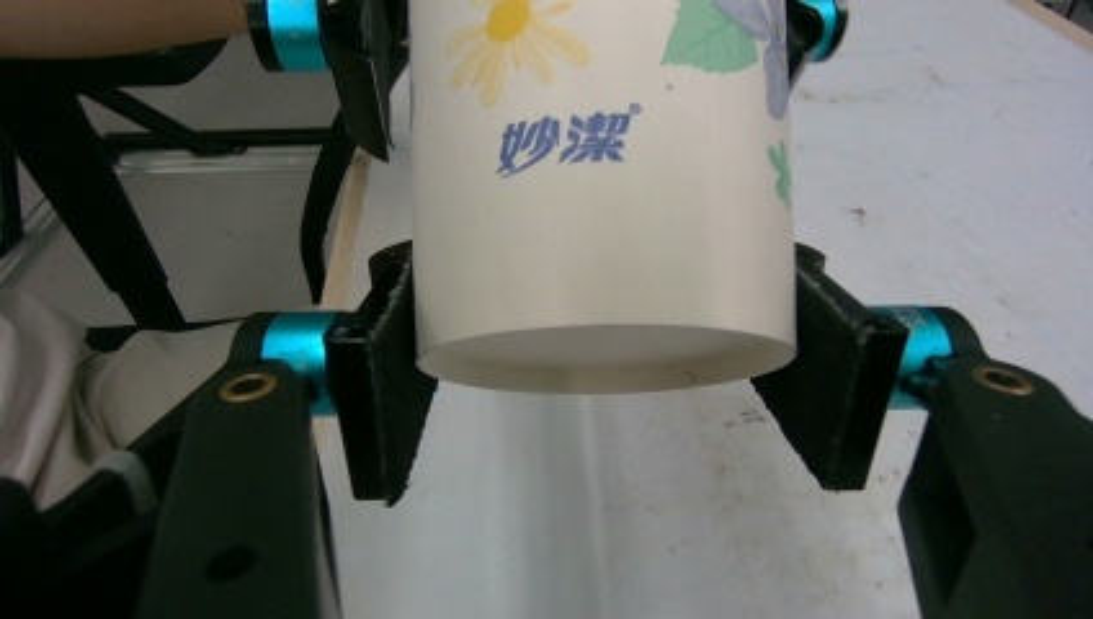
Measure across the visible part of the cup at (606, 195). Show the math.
True span ≈ 5.5 cm
Edges: (412, 198), (789, 193)
Span in pixels = √((789 - 412)² + (198 - 193)²) = 377 px
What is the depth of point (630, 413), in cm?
21.6
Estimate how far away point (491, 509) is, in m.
0.19
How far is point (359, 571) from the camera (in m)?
0.18
